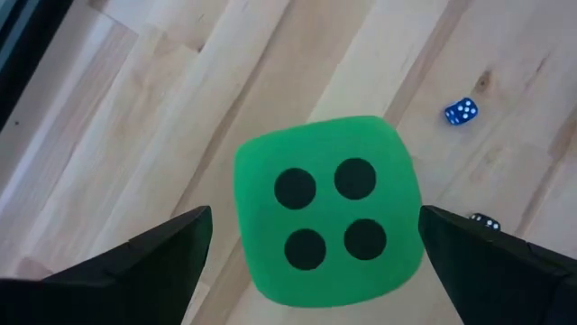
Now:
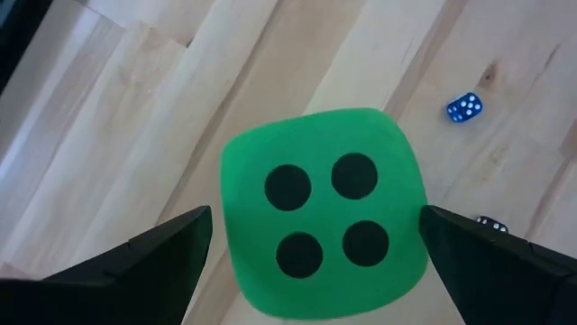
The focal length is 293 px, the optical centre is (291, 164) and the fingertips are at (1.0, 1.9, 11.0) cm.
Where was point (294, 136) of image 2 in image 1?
[304, 143]
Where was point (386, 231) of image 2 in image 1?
[383, 228]
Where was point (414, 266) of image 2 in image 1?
[409, 260]
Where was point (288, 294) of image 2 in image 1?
[294, 284]
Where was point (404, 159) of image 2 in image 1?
[401, 164]
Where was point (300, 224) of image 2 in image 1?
[306, 221]
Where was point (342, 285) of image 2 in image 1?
[343, 277]
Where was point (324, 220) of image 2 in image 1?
[327, 218]
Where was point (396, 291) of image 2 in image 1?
[392, 282]
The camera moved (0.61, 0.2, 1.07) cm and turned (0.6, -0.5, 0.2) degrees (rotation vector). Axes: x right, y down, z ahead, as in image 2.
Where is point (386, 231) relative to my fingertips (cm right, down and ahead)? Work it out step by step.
In image 1: (383, 228)
Lens distortion: small
Without the rotation = (383, 228) rotated by (-0.6, 0.5, -0.2) degrees = (386, 231)
Disparity in x = 386 − 386 = 0 px, too small to triangulate
Estimated depth ≈ 10.7 cm
Right of the camera = (x − centre x) × depth ÷ focal length = (386 − 291) × 10.7 ÷ 293 = 3.5 cm
Down from the camera = (y − centre y) × depth ÷ focal length = (231 − 164) × 10.7 ÷ 293 = 2.4 cm
Offset = (right, down, depth) − fingertips = (3.5, 2.4, 10.7) − (1.0, 1.9, 11.0) = (2.5, 0.5, -0.3) cm
Would closing now pinch that exact spot? maybe
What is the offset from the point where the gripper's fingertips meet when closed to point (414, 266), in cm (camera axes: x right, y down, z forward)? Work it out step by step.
In image 1: (409, 260)
Lens distortion: small
Without the rotation = (409, 260) rotated by (-0.6, 0.5, -0.2) degrees = (413, 263)
Disparity in y = 263 − 266 = -3 px, too small to triangulate
Estimated depth ≈ 10.8 cm
Right of the camera = (x − centre x) × depth ÷ focal length = (414 − 291) × 10.8 ÷ 293 = 4.5 cm
Down from the camera = (y − centre y) × depth ÷ focal length = (266 − 164) × 10.8 ÷ 293 = 3.8 cm
Offset = (right, down, depth) − fingertips = (4.5, 3.8, 10.8) − (1.0, 1.9, 11.0) = (3.5, 1.9, -0.2) cm
Would closing now pinch that exact spot? maybe
